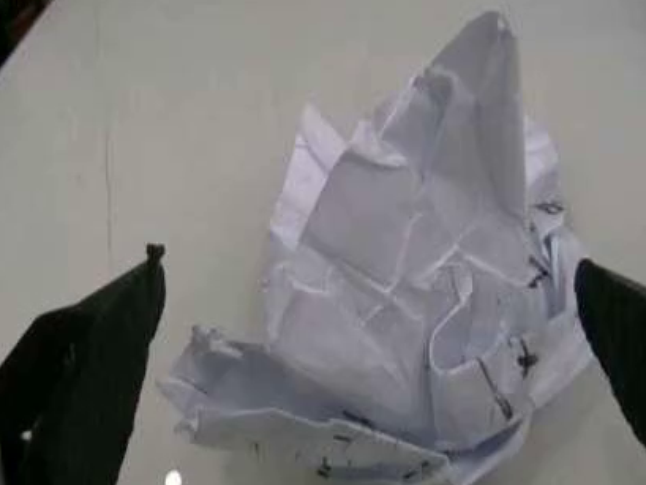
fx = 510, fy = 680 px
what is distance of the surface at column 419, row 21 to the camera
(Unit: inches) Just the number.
10.4

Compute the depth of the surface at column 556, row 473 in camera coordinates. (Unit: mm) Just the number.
137

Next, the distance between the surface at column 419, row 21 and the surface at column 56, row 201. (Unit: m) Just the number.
0.195

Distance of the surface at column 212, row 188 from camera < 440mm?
yep

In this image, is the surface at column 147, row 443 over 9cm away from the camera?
yep

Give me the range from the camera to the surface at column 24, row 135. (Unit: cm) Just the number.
29.6

